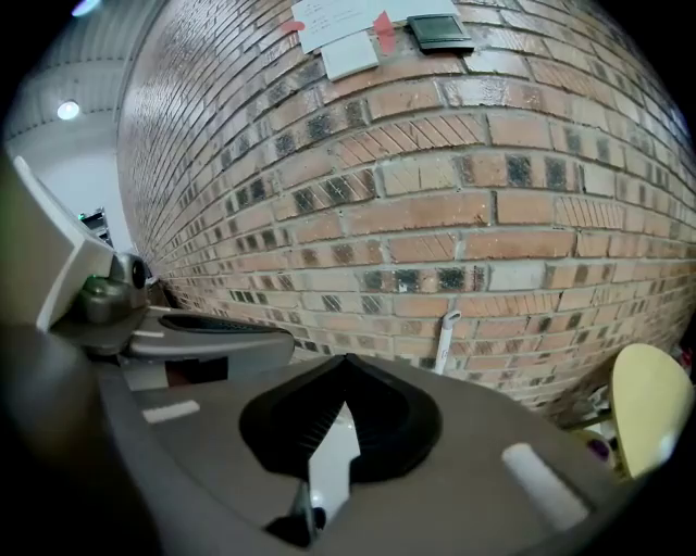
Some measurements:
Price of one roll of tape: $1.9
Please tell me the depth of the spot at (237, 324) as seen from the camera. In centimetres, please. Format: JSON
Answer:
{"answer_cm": 11.2}
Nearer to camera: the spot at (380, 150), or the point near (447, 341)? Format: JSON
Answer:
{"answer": "spot at (380, 150)"}
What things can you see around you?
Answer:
I can see a brick wall, papers stuck up with red tape, a dark-screened device, a grey surface with a black recess, a white stick-like object and a rounded yellow item.
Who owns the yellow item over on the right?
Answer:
Can't tell from a photo.
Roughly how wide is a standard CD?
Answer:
About 12 centimetres
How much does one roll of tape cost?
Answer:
$1.9
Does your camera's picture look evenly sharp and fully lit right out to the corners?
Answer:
No, the corners are black and the areas near the edges look blurry.
